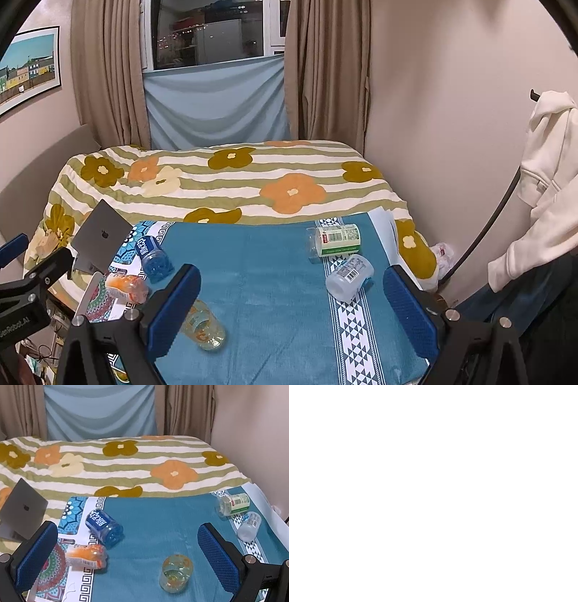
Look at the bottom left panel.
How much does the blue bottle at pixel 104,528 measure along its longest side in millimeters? 104
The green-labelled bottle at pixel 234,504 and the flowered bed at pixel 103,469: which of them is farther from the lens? flowered bed
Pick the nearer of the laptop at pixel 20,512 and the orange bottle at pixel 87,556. orange bottle
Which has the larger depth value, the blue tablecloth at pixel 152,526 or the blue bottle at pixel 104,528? blue tablecloth
